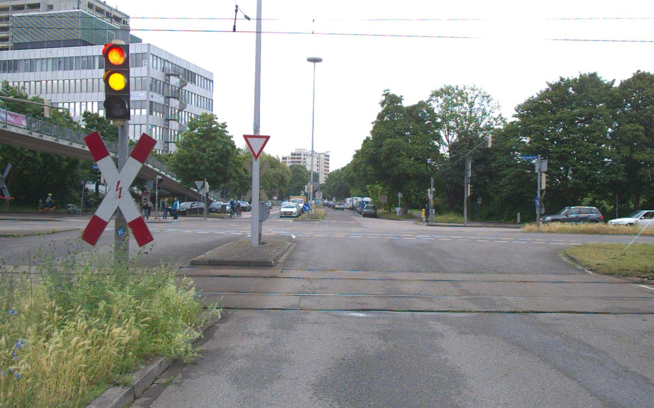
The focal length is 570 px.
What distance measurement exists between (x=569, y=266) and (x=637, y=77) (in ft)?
156

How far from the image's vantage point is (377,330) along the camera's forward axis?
6857 mm

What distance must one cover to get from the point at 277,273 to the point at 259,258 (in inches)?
72.1

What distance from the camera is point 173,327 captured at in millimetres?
5791

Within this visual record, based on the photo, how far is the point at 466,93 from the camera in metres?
66.2

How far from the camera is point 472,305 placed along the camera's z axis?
29.0ft

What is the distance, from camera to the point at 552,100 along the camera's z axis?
177ft

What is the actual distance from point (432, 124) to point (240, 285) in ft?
193

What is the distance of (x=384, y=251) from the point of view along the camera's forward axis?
55.8 feet

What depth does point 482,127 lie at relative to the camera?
6468 cm

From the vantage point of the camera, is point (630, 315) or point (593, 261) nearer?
point (630, 315)

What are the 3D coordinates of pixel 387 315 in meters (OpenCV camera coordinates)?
(0.84, 1.46, 7.81)

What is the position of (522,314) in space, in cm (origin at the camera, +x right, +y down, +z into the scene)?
(278, 150, 807)

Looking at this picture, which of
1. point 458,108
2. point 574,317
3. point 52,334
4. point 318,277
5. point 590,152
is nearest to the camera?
point 52,334

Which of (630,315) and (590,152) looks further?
(590,152)

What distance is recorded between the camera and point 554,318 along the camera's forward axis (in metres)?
7.79

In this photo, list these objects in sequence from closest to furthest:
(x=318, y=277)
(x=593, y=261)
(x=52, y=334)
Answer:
1. (x=52, y=334)
2. (x=318, y=277)
3. (x=593, y=261)

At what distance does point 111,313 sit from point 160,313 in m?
0.64

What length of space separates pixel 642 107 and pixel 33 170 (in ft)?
198

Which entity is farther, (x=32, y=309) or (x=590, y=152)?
(x=590, y=152)

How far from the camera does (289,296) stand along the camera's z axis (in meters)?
9.46

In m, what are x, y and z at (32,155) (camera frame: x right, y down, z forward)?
(-25.91, -4.12, 50.35)

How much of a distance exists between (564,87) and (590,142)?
6.65 meters
